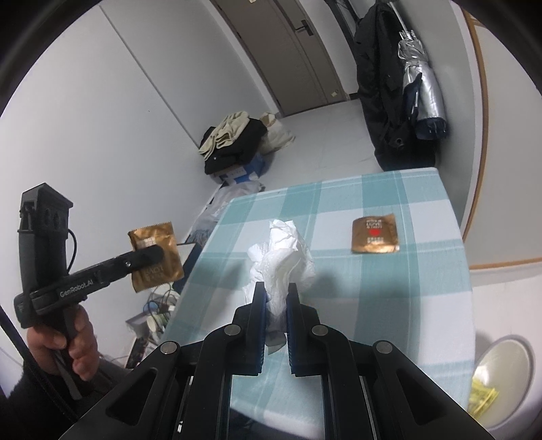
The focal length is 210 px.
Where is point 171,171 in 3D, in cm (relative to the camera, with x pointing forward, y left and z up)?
(114.5, 64.6, 39.3)

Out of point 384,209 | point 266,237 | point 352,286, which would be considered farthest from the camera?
point 266,237

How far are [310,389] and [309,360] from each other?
0.528ft

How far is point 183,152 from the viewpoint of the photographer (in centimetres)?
121.7

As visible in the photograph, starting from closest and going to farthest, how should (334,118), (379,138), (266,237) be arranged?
(266,237)
(379,138)
(334,118)

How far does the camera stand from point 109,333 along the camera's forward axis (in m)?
0.712

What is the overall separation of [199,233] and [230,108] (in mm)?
1277

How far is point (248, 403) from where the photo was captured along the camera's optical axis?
183 millimetres

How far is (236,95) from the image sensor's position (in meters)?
1.728

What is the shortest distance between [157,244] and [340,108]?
2.218m

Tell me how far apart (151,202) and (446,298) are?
1264 millimetres

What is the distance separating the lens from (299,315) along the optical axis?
8.6 centimetres

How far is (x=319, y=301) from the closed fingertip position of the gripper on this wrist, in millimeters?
126

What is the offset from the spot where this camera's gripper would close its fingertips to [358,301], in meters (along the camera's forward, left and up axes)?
(0.084, -0.091, -0.038)

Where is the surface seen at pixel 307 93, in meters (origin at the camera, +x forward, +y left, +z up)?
(2.023, -0.366, 1.652)

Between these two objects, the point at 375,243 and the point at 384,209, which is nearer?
the point at 375,243

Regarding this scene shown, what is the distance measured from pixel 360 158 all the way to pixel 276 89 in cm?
169.8

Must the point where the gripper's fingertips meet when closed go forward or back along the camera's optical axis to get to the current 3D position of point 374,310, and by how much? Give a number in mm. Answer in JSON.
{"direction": "forward", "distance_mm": 68}

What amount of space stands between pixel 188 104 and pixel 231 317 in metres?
1.541

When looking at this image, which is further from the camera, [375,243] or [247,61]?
[247,61]

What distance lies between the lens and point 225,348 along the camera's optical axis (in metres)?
0.064

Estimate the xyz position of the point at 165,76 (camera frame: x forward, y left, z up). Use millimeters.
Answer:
(1000, 781, 1116)

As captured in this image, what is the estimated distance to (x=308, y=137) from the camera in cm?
158.4

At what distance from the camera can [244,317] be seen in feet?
0.289

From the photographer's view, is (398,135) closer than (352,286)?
No

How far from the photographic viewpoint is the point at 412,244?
0.220 meters

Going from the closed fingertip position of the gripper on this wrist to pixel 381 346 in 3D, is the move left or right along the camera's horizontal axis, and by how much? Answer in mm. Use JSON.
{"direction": "right", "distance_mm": 36}
